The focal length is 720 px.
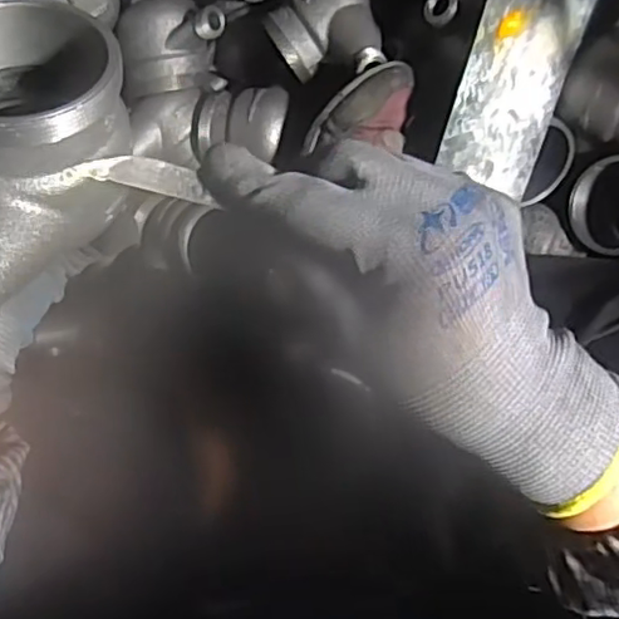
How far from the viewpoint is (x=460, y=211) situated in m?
0.238

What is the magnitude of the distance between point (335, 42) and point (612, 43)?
0.198 m

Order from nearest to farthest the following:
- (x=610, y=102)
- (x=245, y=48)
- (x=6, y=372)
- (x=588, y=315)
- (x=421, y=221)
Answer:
(x=421, y=221) < (x=6, y=372) < (x=588, y=315) < (x=610, y=102) < (x=245, y=48)

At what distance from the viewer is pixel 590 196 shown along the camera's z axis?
63.1 centimetres

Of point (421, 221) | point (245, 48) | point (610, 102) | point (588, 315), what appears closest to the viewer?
point (421, 221)

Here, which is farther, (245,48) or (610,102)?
(245,48)

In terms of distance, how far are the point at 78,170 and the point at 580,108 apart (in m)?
0.449

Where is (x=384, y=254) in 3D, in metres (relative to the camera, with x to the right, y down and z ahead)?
(0.022, -0.018, 0.234)

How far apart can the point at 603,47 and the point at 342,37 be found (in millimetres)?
188

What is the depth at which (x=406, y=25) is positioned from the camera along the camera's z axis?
59.4 centimetres

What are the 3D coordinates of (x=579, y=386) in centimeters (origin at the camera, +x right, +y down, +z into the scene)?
(9.0, 2.6, 26.8)

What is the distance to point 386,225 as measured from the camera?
23.4 centimetres

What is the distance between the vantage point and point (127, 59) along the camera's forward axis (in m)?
0.604

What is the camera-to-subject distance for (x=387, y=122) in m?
0.549

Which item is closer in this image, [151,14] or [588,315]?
[588,315]

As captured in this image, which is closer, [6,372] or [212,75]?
[6,372]

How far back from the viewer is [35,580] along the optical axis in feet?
1.096

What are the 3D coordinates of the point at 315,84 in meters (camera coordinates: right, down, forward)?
(0.002, -0.184, 0.593)

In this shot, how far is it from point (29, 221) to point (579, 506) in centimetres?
21.6

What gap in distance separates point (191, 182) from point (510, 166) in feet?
1.256

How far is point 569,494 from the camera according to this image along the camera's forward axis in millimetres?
266

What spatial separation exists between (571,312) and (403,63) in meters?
0.225

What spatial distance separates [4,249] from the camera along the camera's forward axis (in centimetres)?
23.9
